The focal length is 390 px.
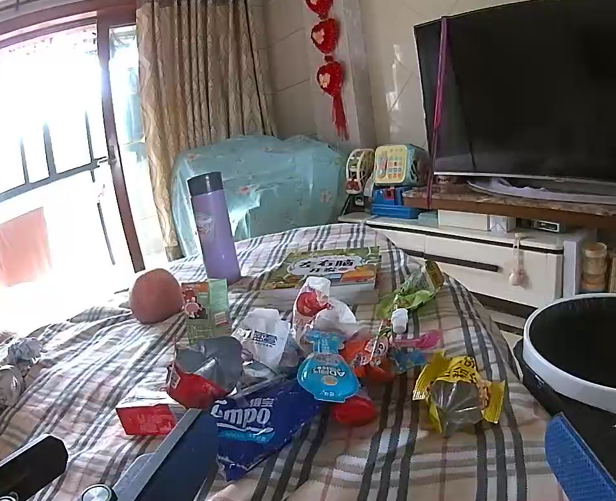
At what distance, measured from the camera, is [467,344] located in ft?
1.133

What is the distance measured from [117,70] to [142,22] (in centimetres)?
33.1

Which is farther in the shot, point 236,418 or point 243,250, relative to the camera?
point 243,250

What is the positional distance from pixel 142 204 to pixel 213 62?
3.175 feet

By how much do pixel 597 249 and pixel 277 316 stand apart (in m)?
1.094

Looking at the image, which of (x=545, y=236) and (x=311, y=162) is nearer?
(x=545, y=236)

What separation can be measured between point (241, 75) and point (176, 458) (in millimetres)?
2631

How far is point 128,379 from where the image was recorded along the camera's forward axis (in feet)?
1.361

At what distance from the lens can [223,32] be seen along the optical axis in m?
2.270

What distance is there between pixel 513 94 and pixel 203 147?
5.672ft

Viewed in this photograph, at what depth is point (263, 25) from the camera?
7.966 ft

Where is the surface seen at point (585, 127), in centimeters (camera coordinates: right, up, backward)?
(88.9, 44.8, -102.9)

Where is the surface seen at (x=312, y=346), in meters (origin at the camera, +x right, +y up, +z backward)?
(0.003, -0.079, -0.322)

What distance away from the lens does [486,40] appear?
3.980 feet

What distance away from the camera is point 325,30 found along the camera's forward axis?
73.90 inches

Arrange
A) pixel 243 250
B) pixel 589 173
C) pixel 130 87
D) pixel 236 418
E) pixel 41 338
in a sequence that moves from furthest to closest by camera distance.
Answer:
1. pixel 130 87
2. pixel 589 173
3. pixel 243 250
4. pixel 41 338
5. pixel 236 418

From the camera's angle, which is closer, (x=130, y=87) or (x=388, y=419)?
(x=388, y=419)

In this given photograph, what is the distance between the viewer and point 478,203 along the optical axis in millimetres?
1280

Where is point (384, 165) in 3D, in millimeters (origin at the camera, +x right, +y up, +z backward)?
(331, 382, -1711)

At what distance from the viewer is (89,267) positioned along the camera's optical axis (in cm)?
272.7

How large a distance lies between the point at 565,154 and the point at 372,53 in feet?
3.836

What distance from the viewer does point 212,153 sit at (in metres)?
2.167

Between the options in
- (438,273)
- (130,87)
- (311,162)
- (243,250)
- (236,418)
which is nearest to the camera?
(236,418)
